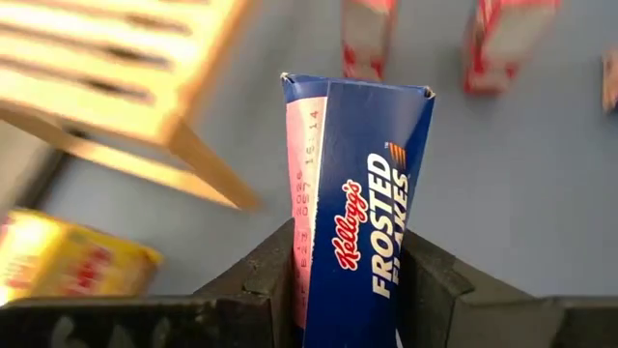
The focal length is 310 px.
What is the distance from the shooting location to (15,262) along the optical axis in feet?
0.693

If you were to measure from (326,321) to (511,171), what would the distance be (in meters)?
0.318

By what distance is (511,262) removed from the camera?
0.287 metres

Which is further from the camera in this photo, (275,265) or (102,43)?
(102,43)

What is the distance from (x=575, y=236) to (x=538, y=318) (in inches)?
13.11

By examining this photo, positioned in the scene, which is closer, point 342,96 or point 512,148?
point 342,96

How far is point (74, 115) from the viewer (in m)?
0.189

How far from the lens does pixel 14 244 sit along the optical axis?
0.708 feet

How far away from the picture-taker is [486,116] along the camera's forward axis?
1.123ft

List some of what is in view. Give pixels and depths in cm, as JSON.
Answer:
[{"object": "blue box", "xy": [356, 193], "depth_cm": 7.4}]

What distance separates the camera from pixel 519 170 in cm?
31.6

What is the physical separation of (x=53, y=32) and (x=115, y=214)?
19.8cm

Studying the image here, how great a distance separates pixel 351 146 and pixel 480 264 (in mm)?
276

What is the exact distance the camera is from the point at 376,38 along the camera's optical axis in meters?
0.282

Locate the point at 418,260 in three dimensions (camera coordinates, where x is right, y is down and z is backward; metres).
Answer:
(0.025, 0.020, -0.073)

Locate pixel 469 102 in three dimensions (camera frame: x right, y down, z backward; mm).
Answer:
(178, -83, -350)

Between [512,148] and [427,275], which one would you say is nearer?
[427,275]

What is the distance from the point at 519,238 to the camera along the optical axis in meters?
0.293
